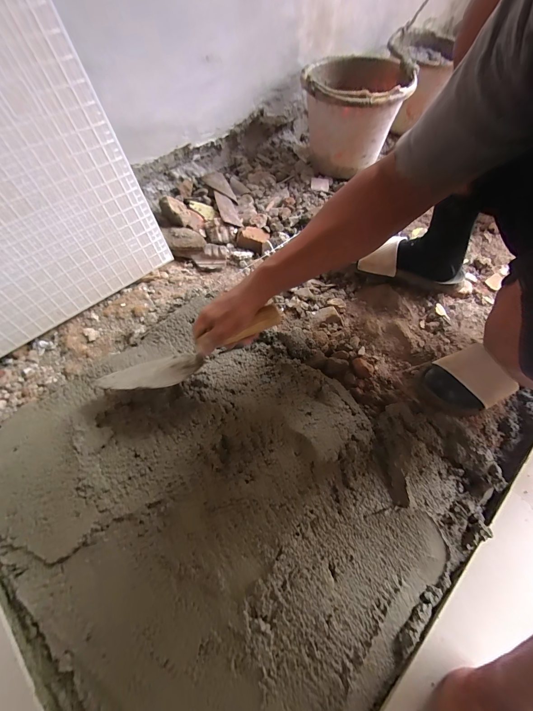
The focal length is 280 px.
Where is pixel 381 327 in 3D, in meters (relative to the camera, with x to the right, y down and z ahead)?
(0.238, -0.059, 0.574)

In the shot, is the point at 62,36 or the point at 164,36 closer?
the point at 62,36

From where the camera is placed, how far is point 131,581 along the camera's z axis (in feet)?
1.18

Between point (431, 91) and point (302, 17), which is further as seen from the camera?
point (431, 91)

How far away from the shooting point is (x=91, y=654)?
327mm

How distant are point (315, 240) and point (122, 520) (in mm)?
455

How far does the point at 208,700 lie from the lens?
1.014ft

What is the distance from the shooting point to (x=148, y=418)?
45.2 centimetres

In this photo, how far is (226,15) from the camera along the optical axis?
1.864 ft

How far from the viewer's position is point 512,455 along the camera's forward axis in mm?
464

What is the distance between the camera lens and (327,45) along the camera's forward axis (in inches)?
29.04

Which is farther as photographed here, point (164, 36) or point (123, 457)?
point (164, 36)

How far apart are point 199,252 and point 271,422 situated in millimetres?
444

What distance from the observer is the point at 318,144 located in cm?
74.5

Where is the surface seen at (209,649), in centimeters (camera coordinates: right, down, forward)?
(-6.8, 34.7, 32.7)

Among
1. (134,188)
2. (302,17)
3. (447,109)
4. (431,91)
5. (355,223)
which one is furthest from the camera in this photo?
(431,91)

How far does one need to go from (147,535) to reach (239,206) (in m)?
0.74

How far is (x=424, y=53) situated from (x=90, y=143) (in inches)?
39.90

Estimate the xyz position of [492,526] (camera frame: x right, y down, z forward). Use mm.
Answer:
(322, 244, 396)

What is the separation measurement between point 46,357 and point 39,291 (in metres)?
0.13

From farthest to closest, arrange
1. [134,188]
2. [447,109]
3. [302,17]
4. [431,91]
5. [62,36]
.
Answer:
[431,91] → [302,17] → [134,188] → [62,36] → [447,109]

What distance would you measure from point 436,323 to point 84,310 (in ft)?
2.38

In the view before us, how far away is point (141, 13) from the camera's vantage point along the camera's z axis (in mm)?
527
